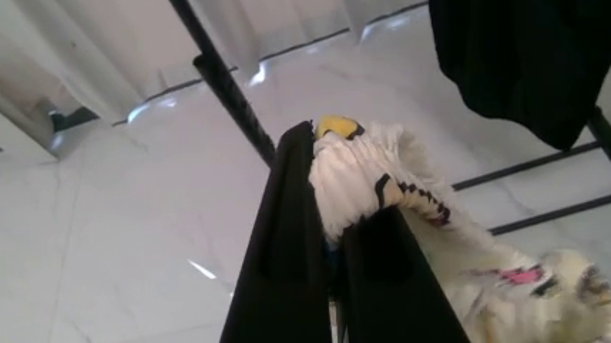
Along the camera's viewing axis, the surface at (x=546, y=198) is 1.16 meters out.
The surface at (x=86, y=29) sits 1.41 meters from the camera.
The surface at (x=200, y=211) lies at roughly 1.44 meters from the camera.
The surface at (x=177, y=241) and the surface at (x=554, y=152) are 1.07 meters apart.
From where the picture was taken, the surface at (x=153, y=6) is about 1.41 meters away.
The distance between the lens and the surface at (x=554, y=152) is 1.21 meters.
